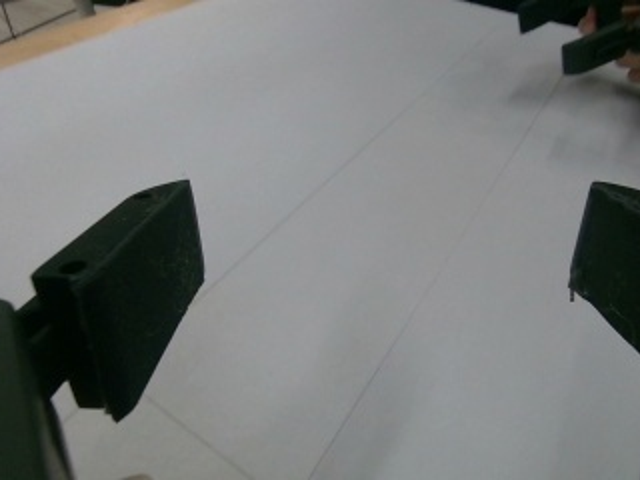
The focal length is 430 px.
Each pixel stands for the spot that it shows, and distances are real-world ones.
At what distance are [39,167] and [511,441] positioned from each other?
0.981ft

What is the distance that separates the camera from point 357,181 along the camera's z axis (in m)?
0.28

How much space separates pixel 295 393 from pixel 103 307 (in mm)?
123

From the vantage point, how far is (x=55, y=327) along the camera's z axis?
0.07 metres

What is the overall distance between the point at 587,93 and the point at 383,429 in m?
0.37

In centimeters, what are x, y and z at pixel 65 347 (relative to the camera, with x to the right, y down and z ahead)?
(-3.8, 1.6, 6.7)

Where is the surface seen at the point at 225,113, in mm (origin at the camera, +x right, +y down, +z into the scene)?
(-70, -95, 331)

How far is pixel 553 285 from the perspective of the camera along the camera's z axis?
0.707 feet

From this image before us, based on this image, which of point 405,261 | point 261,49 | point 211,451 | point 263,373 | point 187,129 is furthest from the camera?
point 261,49

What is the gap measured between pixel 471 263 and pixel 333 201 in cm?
8.9

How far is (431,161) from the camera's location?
0.29 meters

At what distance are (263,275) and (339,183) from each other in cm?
8.6

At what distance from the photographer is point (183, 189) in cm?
9.1

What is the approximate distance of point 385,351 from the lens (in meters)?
0.19

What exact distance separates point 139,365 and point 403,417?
0.404ft

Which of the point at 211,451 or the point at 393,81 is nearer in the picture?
the point at 211,451

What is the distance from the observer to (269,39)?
43.5 centimetres

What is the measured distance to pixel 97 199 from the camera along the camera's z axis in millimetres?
259

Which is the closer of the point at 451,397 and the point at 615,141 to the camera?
the point at 451,397

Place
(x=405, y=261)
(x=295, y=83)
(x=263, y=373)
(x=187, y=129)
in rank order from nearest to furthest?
1. (x=263, y=373)
2. (x=405, y=261)
3. (x=187, y=129)
4. (x=295, y=83)

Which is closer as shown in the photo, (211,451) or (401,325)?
(211,451)

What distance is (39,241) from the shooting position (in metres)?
0.23

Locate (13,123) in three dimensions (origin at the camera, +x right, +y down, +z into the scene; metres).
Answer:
(-0.210, -0.081, 0.315)
